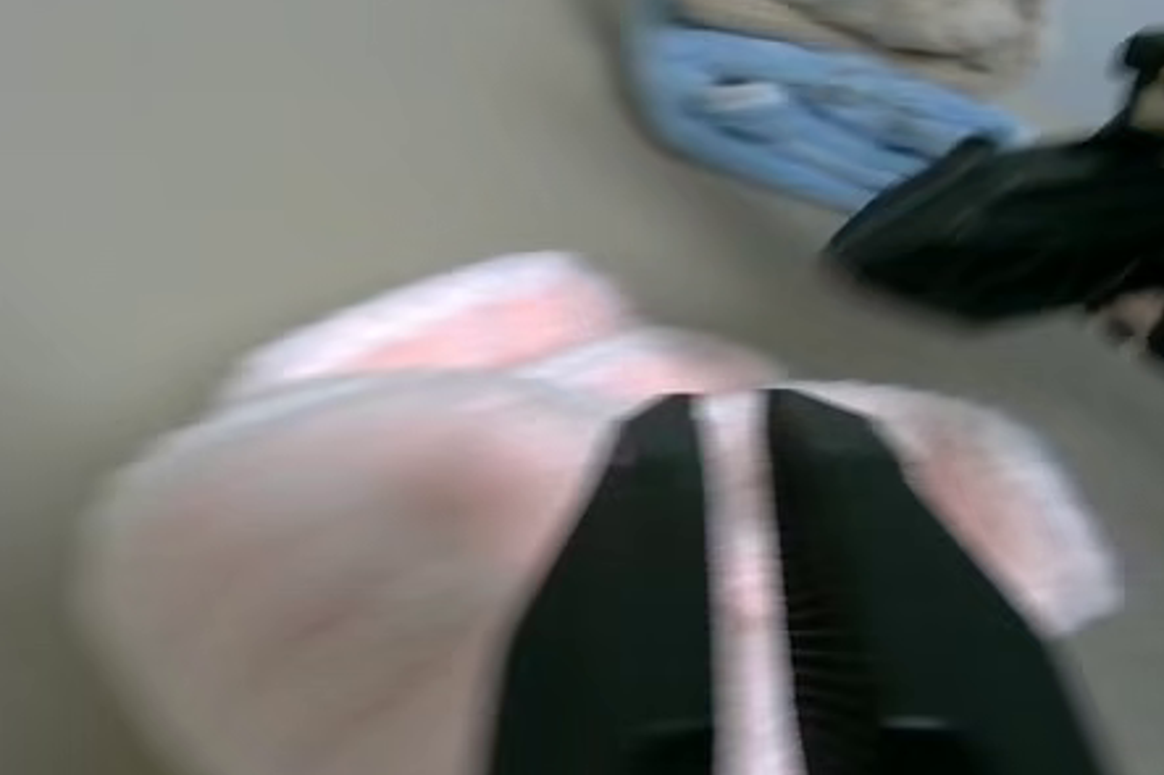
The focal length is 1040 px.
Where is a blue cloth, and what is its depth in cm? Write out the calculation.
Location: (826, 127)
Opposite edges: (790, 192), (833, 54)
Size in pixels = sqrt((833 - 790)^2 + (192 - 54)^2) = 145 px
Physical size: about 5.0 cm
Depth = focal length * physical size / size in pixels = 1040 * 5.0 / 145 = 35.9 cm
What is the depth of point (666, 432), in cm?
8.7
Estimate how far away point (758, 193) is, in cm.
37.4
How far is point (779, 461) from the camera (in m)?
0.09
